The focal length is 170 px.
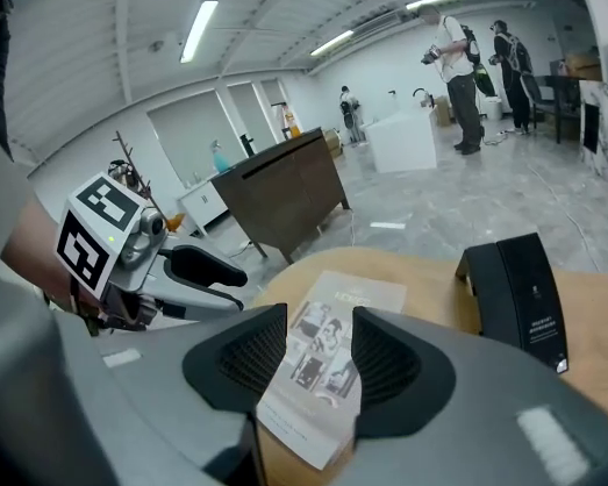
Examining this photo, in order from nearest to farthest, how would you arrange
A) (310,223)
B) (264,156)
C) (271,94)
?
(264,156) → (310,223) → (271,94)

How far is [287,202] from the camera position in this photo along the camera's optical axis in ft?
3.536

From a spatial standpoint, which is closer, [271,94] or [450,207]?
[450,207]

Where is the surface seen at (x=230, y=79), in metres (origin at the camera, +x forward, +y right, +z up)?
(2.886, -1.777, 3.611)

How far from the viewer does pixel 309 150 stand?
1.132 metres

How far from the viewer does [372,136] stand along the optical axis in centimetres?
166.7

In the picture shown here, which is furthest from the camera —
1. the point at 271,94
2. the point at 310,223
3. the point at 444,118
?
the point at 271,94

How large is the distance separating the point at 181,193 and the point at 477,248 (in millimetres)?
3723

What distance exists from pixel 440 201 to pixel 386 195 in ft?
1.592

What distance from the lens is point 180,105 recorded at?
249.5 centimetres

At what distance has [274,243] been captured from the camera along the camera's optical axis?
1.132m

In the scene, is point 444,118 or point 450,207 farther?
point 444,118

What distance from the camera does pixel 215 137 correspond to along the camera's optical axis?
3.139m

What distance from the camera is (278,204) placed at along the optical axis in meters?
1.035

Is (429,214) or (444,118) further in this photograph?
(444,118)

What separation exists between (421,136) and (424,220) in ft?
3.330

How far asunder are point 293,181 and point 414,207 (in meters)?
0.899

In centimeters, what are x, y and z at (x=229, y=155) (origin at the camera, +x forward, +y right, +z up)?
(342.9, -165.6, 186.3)

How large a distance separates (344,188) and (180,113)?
11.497 feet

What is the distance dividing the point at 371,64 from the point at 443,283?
217.57 inches

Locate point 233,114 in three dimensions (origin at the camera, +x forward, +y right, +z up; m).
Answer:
(3.206, -1.650, 2.792)

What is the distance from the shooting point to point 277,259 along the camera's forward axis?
1.453m

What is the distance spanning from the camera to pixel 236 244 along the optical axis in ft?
6.688
